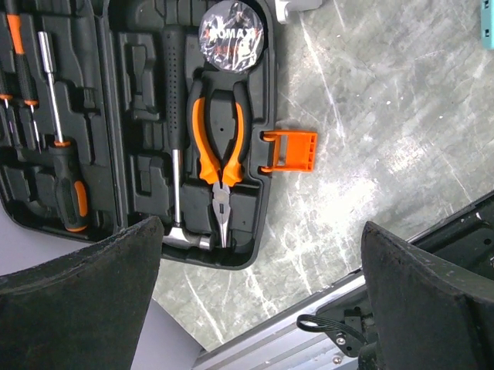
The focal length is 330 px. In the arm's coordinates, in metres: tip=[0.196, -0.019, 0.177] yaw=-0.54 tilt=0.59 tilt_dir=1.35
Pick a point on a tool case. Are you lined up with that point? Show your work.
Tool case: at (123, 42)
Spot straight below the gripper: (306, 149)
Offset right in the picture: about -0.155 m
Offset up in the picture: about 0.089 m
Picture right, in the arm's axes = (cos(yaw), sin(yaw)) = (cos(-0.54), sin(-0.54)) = (0.858, -0.514)
Picture up, in the arm's axes = (-sin(yaw), cos(yaw)) = (0.514, 0.858)
Move = offset right * picture right + offset up * picture up = -0.155 * (0.858, -0.514) + 0.089 * (0.514, 0.858) = (-0.087, 0.156) m
Goal = tip + move = (0.196, -0.019) + (-0.087, 0.156) = (0.109, 0.137) m
Distance to move = sqrt((-0.087)^2 + 0.156^2) = 0.179 m
Lined up (within 0.02 m)? 0.179 >= 0.02, so no
